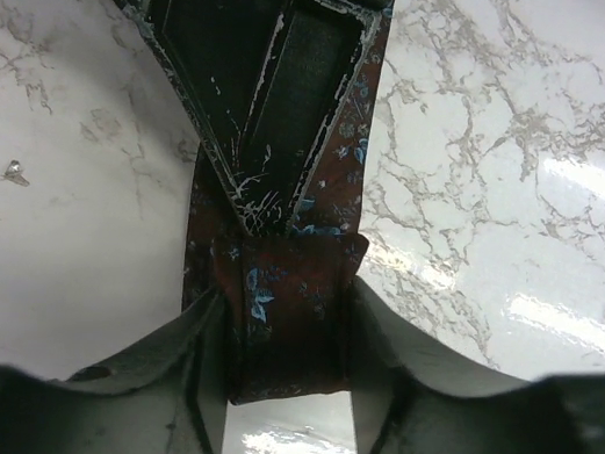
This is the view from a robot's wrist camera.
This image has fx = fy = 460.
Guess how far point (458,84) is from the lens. 0.200 metres
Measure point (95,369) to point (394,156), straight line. 0.144 metres
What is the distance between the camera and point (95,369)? 0.076 metres
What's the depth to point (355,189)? 0.176 metres
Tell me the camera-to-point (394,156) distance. 0.189 metres
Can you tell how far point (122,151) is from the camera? 0.161 metres
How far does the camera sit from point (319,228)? 0.168 metres
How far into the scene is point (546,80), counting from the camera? 0.212 metres
